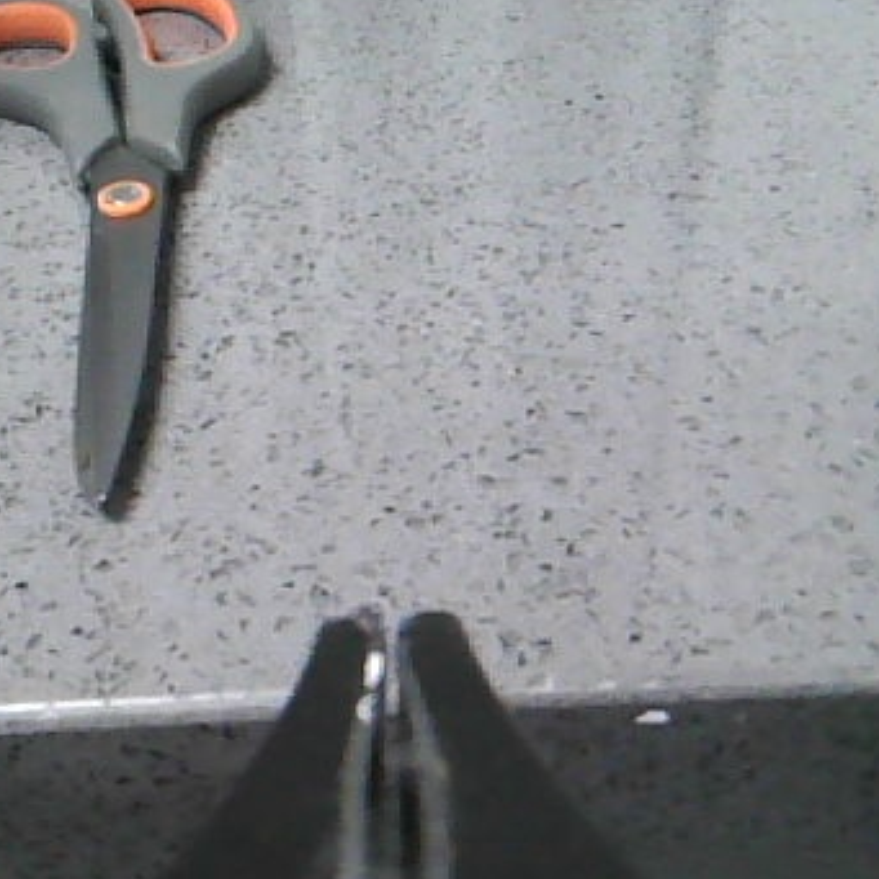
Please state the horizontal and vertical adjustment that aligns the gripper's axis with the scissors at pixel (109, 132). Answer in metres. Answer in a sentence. The in-plane displacement from the gripper axis to the scissors at pixel (109, 132) amounts to 0.058 metres to the left and 0.022 metres up.
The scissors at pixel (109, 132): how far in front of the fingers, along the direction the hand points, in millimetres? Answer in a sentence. To be level with the scissors at pixel (109, 132), the gripper must still advance 173 millimetres.
